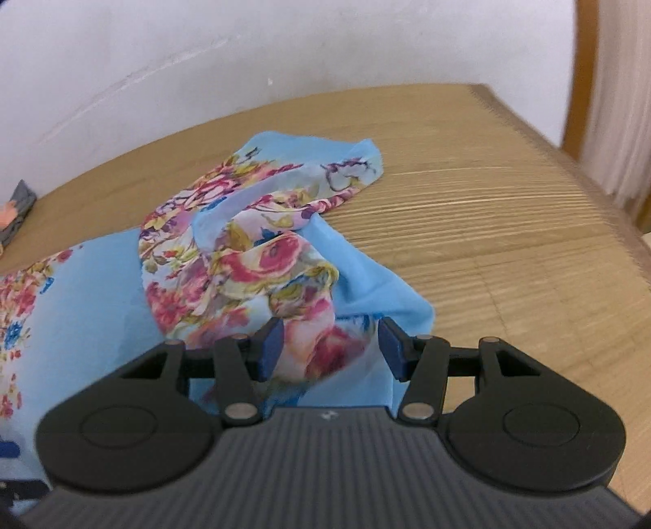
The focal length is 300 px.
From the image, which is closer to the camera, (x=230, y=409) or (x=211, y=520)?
(x=211, y=520)

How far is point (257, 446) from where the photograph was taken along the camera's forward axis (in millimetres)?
50

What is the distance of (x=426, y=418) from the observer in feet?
0.19

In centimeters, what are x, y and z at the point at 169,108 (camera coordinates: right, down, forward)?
(-34.0, -35.4, 49.6)

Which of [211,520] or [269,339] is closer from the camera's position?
[211,520]

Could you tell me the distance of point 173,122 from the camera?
0.52 m

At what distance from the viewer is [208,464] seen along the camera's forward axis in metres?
0.04

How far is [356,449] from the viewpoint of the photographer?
0.162 ft

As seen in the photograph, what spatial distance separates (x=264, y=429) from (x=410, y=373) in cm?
5.8

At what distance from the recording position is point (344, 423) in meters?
0.06

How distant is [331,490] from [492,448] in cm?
3.2

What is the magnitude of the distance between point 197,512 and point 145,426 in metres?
0.03

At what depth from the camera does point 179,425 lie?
0.05m

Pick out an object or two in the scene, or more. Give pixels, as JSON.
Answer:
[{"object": "woven mat", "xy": [509, 228]}]

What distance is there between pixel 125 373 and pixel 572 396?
0.12 metres

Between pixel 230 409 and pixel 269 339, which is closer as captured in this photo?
pixel 230 409

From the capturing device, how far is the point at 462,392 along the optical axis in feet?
0.52

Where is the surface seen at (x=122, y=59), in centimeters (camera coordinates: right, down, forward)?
(-43.2, -45.0, 38.6)
